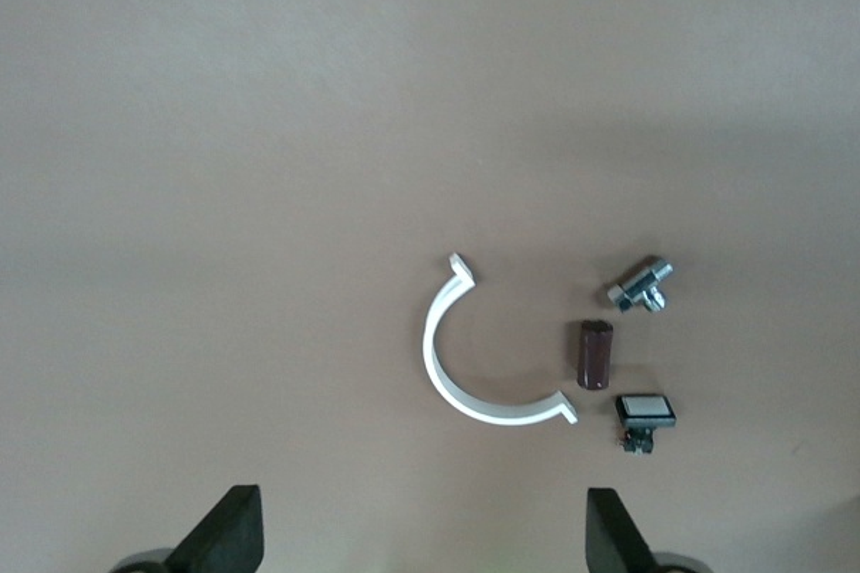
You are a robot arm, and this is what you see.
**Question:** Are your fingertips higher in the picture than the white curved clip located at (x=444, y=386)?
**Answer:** no

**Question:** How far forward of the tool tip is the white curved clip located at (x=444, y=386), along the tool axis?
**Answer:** 13.9 in

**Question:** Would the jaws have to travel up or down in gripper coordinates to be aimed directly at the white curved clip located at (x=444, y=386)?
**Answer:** down

